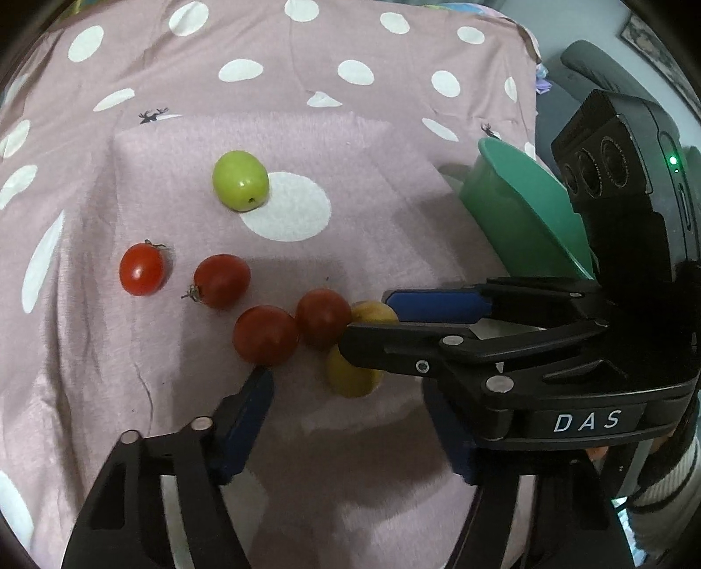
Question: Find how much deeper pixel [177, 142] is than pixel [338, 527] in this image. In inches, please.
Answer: Approximately 2.5 inches.

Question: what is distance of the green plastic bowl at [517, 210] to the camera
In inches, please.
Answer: Around 5.8 inches.

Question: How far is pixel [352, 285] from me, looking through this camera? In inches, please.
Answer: I'd estimate 6.5 inches.

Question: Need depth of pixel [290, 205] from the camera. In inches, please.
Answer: The depth is 7.2 inches.

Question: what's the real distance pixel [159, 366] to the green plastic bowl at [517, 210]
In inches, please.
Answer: 9.1 inches

